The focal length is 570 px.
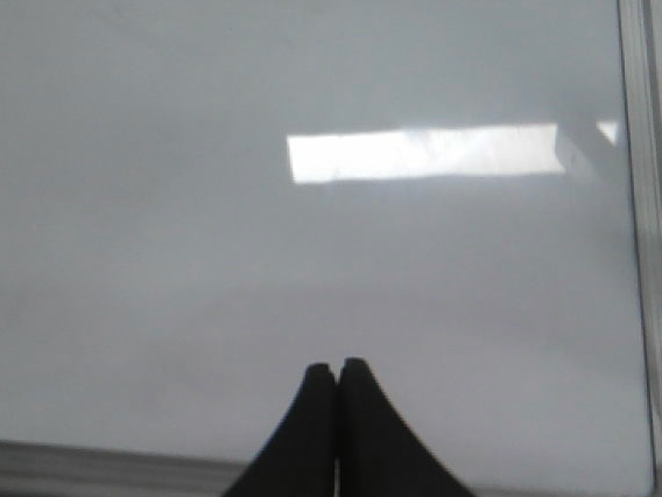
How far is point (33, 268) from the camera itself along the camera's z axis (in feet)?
0.78

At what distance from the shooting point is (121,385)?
8.62 inches

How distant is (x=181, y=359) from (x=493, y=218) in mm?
132

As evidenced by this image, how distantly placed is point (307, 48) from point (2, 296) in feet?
0.54

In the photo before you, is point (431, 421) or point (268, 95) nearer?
point (431, 421)

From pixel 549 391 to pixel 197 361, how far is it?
12.9 centimetres

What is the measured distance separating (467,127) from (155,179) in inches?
5.27

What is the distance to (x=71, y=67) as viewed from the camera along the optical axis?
268mm

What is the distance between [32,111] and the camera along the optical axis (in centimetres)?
26.2

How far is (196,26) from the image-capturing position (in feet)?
0.88

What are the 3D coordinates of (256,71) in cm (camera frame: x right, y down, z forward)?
(-3.3, -7.9, 25.7)

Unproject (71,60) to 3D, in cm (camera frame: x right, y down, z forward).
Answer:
(-12.0, -8.7, 26.9)

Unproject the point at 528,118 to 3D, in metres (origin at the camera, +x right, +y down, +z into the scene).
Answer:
(0.081, -0.053, 0.235)

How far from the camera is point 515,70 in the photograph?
0.24 m

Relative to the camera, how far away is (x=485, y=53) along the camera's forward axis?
0.808 feet

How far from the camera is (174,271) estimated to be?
23.2 cm

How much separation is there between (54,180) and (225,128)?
7.7cm

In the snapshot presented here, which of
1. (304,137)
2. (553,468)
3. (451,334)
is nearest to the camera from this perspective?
(553,468)

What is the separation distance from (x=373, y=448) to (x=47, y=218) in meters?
0.21

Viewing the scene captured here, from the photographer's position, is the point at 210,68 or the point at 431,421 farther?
the point at 210,68

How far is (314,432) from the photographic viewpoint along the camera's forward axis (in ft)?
0.28

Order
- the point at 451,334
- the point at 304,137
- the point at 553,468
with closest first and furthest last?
1. the point at 553,468
2. the point at 451,334
3. the point at 304,137

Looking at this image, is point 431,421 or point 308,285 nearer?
point 431,421
